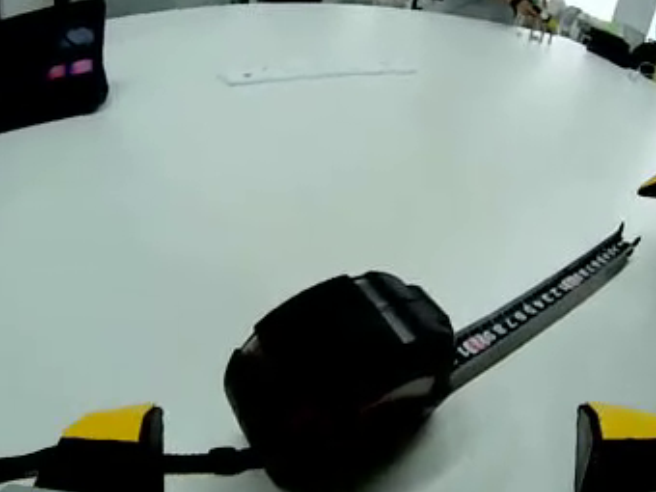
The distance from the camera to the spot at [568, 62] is 40.3 in.
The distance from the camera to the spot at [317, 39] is 28.0 in.
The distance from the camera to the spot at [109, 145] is 13.9 in.
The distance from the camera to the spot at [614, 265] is 10.8 in.
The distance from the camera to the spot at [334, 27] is 32.2 in.
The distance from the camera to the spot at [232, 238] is 10.8 in.
